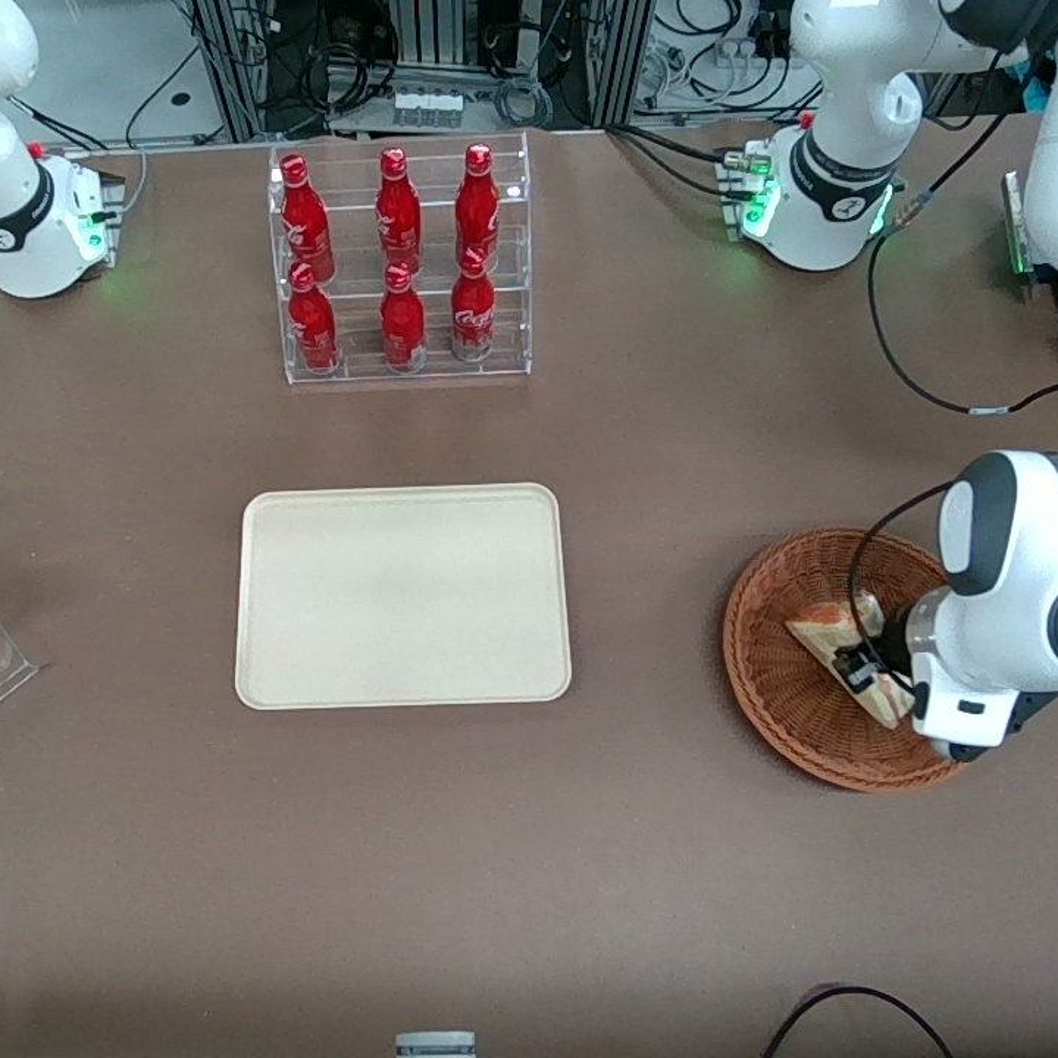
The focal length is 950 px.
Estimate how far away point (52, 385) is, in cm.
125.3
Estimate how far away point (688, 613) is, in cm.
109.9
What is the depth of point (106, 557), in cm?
115.8
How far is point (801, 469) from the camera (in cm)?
115.8
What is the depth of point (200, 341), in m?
1.270
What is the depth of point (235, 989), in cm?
96.8
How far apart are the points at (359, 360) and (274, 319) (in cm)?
13.6
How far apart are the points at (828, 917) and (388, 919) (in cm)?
45.1
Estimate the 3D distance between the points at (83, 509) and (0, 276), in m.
0.375
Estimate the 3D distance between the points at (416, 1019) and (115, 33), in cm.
244.5
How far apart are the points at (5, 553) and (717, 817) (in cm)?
88.7
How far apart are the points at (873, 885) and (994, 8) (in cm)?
80.0
